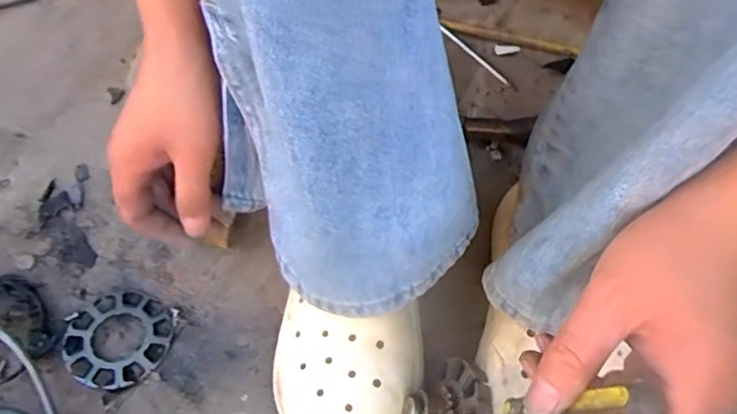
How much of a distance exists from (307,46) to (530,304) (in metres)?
0.201

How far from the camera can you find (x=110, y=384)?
0.428 meters

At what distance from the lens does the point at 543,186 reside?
1.253 feet

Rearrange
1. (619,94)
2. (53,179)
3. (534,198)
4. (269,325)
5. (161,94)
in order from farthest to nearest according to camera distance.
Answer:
(53,179)
(269,325)
(534,198)
(161,94)
(619,94)

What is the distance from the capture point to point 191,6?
1.082 feet

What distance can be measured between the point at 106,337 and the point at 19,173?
7.80 inches

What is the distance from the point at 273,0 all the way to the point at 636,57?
17.3 cm

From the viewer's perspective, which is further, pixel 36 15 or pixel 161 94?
pixel 36 15

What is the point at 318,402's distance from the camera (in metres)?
0.370

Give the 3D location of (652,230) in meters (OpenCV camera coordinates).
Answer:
(0.119, 0.010, 0.246)

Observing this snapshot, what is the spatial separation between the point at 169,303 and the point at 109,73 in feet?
0.920

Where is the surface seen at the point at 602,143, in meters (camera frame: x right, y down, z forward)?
(0.128, -0.035, 0.320)

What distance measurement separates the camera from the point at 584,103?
12.47 inches

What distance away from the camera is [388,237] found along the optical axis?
12.14 inches

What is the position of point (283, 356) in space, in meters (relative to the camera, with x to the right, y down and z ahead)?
(-0.058, 0.101, 0.399)

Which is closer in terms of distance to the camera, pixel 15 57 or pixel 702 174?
pixel 702 174

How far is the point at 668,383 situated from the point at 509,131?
339 mm

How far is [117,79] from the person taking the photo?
0.604m

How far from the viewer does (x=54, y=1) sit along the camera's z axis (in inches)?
26.90

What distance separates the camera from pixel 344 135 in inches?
10.07

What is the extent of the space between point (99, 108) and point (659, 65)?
51.1cm

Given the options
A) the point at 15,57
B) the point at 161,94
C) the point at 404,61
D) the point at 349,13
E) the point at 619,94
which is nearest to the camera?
the point at 349,13

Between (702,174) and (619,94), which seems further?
(619,94)
